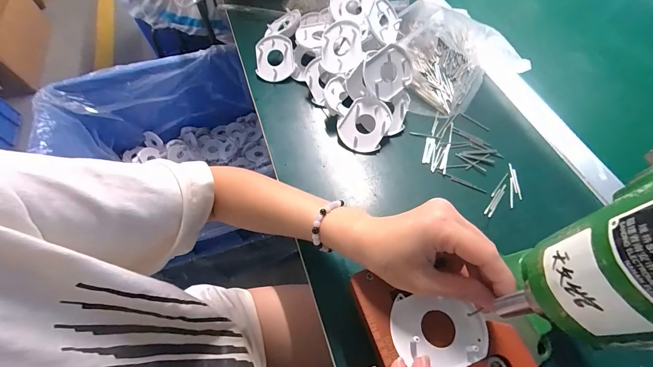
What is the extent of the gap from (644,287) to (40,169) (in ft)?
0.969

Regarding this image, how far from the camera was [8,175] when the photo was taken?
0.575 feet

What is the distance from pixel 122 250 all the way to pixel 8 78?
1912 mm

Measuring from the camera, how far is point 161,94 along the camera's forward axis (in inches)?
30.52

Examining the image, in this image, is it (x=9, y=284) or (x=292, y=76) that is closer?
(x=9, y=284)

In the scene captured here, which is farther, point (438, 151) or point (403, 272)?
point (438, 151)

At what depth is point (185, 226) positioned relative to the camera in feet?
0.936

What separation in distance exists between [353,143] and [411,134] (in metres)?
0.081

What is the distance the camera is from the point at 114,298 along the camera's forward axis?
226 millimetres

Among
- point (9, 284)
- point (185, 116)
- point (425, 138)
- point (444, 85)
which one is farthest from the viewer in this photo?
point (185, 116)

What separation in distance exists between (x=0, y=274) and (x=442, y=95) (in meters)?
0.477

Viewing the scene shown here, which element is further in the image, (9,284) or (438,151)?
(438,151)

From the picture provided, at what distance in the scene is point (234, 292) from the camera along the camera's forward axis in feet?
1.521

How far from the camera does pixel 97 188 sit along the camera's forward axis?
0.219m

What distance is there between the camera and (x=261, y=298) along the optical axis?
18.98 inches

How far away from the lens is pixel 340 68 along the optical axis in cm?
40.7

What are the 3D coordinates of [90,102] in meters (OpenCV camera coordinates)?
(-0.588, -0.202, 0.737)

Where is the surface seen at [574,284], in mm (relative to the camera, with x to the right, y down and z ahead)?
(83, 34, 99)

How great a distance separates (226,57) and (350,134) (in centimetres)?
53.1

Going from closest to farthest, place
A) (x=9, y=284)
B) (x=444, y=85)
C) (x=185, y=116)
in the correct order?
(x=9, y=284), (x=444, y=85), (x=185, y=116)

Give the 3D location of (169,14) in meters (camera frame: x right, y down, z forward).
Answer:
(-0.501, -0.539, 0.945)

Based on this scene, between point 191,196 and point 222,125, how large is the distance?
0.688 m

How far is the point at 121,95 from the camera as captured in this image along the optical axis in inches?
29.62
